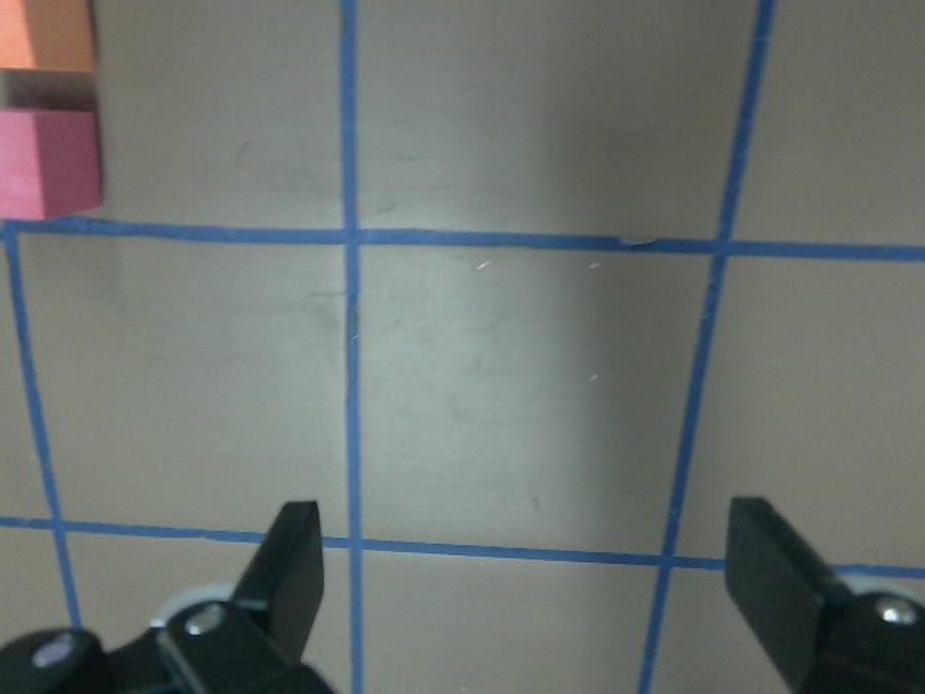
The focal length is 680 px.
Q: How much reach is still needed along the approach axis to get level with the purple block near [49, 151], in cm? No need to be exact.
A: 25 centimeters
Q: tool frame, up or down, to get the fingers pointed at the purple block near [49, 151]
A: up
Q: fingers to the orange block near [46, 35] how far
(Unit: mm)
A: 393 millimeters
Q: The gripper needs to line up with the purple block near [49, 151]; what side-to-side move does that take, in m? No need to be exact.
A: left: 0.26 meters
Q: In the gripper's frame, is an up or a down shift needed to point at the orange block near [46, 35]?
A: up
